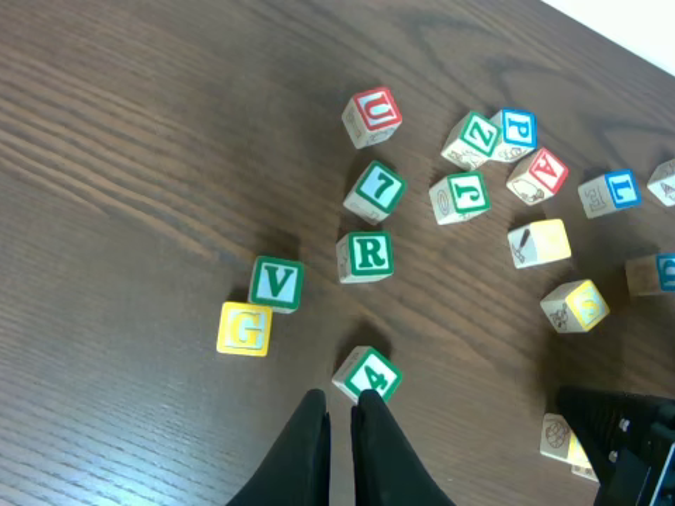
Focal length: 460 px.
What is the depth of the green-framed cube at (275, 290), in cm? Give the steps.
Real size ≈ 3.2 cm
Opposite edges: (272, 308), (281, 258)
Size in pixels = √((281 − 272)² + (308 − 258)²) = 51 px
Depth = focal length × real size ÷ size in pixels = 460 × 3.2 ÷ 51 = 28.9 cm
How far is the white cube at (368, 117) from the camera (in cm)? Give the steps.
Real size ≈ 4.0 cm
Opposite edges: (346, 128), (396, 105)
Size in pixels = √((396 − 346)² + (128 − 105)²) = 55 px
Depth = focal length × real size ÷ size in pixels = 460 × 4.0 ÷ 55 = 33.5 cm
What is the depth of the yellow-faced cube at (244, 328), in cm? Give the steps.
Real size ≈ 3.1 cm
Opposite edges: (241, 355), (248, 303)
Size in pixels = √((248 − 241)² + (355 − 303)²) = 52 px
Depth = focal length × real size ÷ size in pixels = 460 × 3.1 ÷ 52 = 27.4 cm
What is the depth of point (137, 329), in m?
0.289
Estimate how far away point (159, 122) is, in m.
0.319
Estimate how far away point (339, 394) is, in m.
0.313
